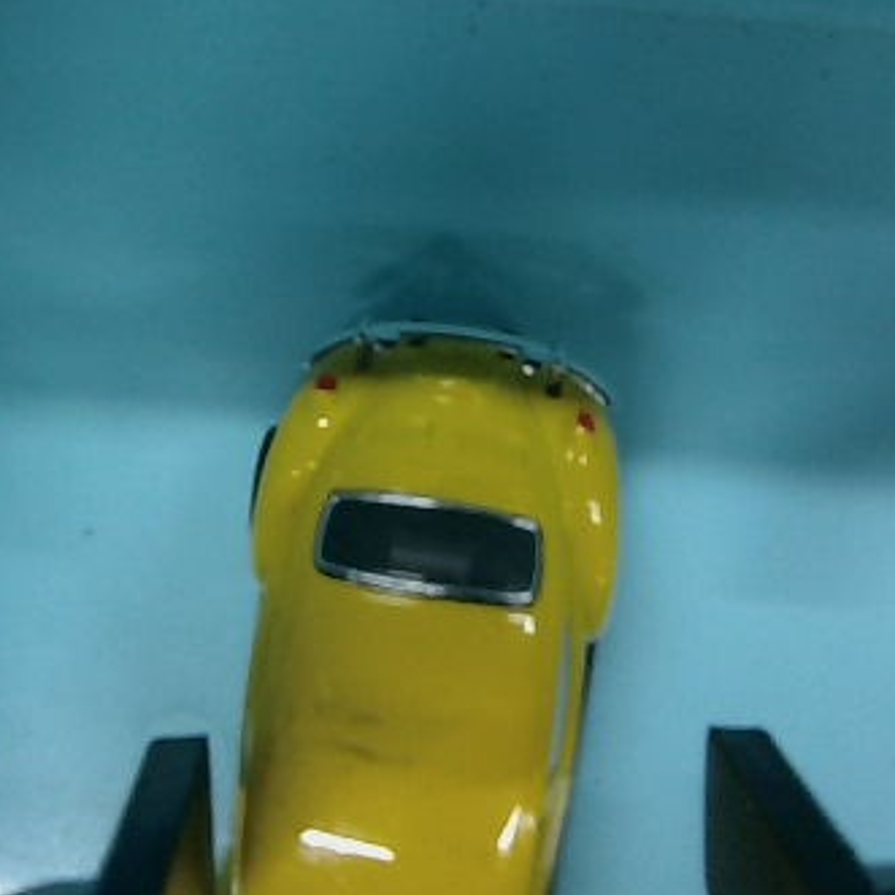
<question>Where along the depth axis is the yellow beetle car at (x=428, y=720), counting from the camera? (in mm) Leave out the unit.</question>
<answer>144</answer>
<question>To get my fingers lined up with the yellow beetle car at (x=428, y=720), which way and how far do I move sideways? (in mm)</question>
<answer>left: 5</answer>
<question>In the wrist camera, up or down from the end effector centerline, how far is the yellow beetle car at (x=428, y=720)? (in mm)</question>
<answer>up: 16</answer>
